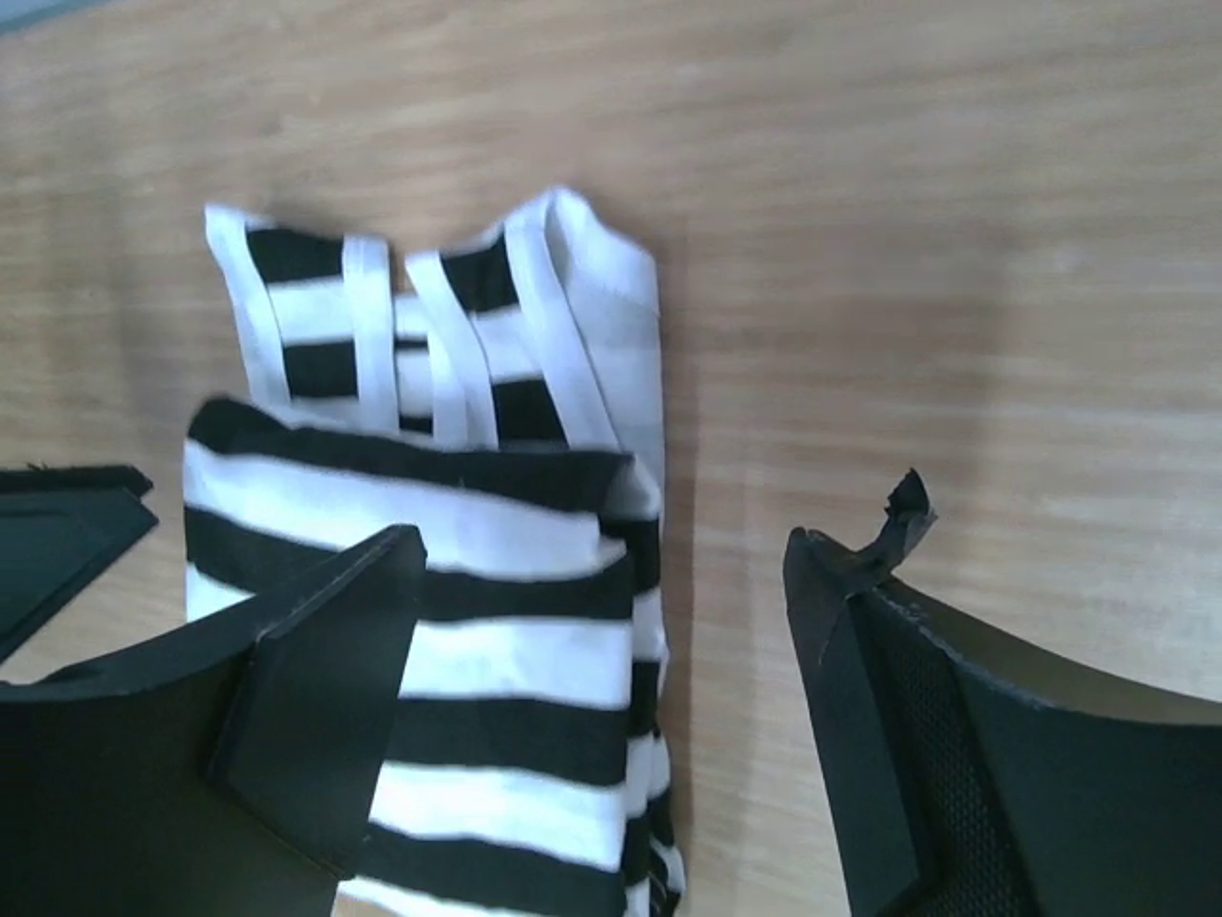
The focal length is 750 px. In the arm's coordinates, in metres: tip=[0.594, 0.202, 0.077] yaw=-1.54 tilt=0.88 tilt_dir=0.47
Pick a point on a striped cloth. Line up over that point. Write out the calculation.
Striped cloth: pixel (516, 807)
Going straight down, the gripper lands at: (658, 523)
Offset right in the picture ≈ -0.031 m
Offset up in the picture ≈ -0.072 m
Picture right, in the arm's axes = (cos(yaw), sin(yaw)) = (cos(-1.54), sin(-1.54)) = (0.031, -1.000)
Picture up, in the arm's axes = (-sin(yaw), cos(yaw)) = (1.000, 0.031)
Move = offset right × picture right + offset up × picture up = -0.031 × (0.031, -1.000) + (-0.072) × (1.000, 0.031) = (-0.073, 0.029) m
Goal = tip + move = (0.594, 0.202) + (-0.073, 0.029) = (0.521, 0.231) m
Distance to move = √((-0.073)² + 0.029²) = 0.079 m
Lined up before moving (within 0.02 m)? 0.079 ≥ 0.02, so no
